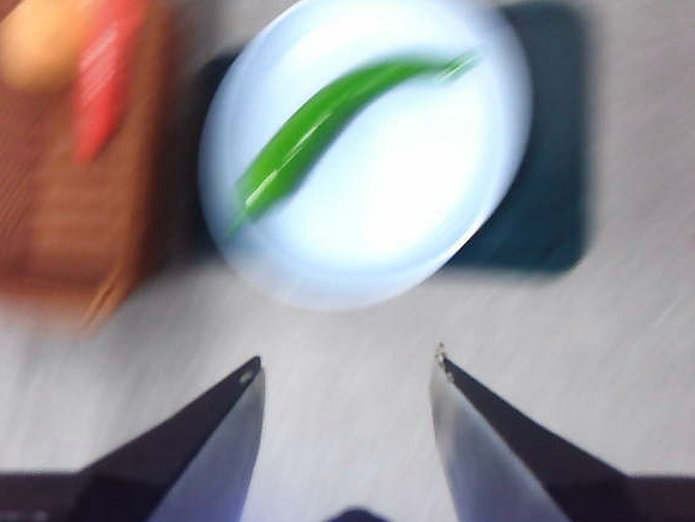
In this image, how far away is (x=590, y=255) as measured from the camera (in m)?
0.285

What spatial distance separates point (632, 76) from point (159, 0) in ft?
0.971

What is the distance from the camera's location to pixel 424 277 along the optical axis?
322 mm

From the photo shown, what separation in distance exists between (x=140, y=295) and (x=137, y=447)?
1.157 feet

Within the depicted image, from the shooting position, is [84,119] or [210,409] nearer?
[210,409]

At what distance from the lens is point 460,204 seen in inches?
11.90

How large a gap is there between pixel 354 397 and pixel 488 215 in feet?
0.447

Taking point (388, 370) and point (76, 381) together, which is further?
point (76, 381)

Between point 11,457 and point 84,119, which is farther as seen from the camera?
point 11,457

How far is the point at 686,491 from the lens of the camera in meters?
0.056

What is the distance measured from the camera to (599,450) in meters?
0.272

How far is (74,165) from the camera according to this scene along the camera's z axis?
45.2cm

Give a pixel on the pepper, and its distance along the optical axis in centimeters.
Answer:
(328, 118), 32.9 centimeters

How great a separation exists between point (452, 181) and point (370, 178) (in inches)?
2.08

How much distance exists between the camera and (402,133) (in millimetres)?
330

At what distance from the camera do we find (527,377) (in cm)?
29.1

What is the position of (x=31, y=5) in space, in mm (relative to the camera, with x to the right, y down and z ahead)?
(-233, -188, 401)

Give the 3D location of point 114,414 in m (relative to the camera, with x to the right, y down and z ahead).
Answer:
(-0.178, 0.117, 0.414)
